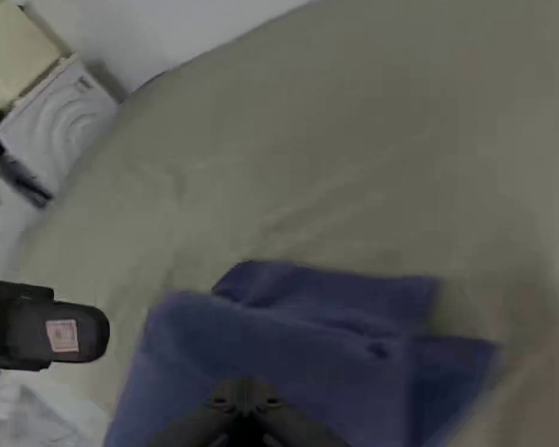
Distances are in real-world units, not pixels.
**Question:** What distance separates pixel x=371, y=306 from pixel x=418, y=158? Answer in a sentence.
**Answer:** It's about 12.9cm.

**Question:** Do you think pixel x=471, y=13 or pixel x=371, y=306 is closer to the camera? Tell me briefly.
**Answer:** Pixel x=371, y=306, it seems.

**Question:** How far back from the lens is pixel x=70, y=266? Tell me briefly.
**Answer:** Close to 51.8cm.

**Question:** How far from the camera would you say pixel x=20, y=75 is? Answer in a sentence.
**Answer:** I'd estimate 110.5cm.

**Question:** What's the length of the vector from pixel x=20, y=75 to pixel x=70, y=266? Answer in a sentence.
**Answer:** My estimate is 121.3cm.

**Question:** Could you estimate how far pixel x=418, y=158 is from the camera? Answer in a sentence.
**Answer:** It's 25.7cm away.

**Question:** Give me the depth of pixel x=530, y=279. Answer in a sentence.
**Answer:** That's 15.9cm.

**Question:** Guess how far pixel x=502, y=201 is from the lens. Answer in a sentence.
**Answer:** It's about 19.5cm away.

